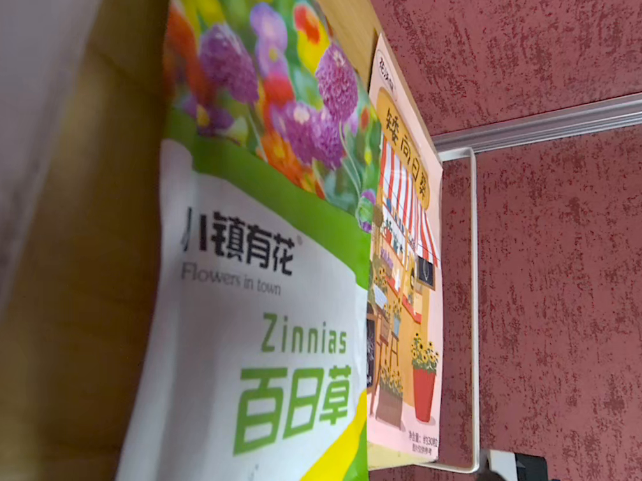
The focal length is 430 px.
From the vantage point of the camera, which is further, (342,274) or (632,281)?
(632,281)

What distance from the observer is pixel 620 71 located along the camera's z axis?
0.65 meters

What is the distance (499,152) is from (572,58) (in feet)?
0.66

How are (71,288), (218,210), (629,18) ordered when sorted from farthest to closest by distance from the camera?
(629,18) → (218,210) → (71,288)

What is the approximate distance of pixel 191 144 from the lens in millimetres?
85

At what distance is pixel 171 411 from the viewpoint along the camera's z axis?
0.08 metres

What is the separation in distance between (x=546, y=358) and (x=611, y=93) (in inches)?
15.68

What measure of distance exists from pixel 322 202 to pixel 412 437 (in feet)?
0.46

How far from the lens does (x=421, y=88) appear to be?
705 millimetres

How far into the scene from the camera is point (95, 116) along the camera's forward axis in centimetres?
7.4

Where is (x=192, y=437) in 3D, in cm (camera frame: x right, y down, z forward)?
(-2.5, 3.6, 8.0)

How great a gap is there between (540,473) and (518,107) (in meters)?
0.57

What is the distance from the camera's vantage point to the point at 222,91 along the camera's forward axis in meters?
0.09

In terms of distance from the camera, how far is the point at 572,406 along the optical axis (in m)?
0.65

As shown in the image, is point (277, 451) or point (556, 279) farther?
point (556, 279)

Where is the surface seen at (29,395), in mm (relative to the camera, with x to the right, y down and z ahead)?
(-44, 22, 61)

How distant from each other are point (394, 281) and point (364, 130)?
0.07m

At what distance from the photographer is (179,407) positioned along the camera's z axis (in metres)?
0.08

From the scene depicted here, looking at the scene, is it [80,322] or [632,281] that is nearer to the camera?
[80,322]

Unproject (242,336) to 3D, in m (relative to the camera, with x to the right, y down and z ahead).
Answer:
(-0.017, 0.020, 0.092)

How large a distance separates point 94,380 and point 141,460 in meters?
0.02

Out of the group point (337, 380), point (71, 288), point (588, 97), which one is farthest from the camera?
point (588, 97)

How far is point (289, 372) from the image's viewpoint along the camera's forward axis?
10.6 cm
